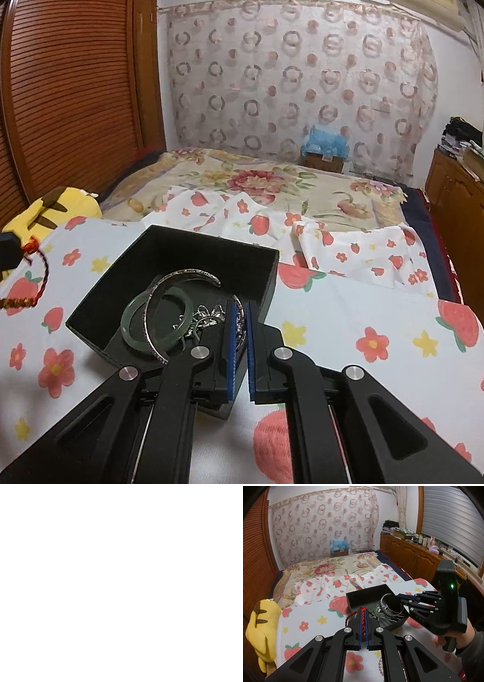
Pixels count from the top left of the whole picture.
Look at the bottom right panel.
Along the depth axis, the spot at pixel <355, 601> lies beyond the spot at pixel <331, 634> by 0.058 meters.
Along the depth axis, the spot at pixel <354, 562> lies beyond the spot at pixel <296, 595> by 0.492 meters.
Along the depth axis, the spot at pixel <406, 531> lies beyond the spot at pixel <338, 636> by 1.237 meters.
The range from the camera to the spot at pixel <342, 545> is 1.756 meters.
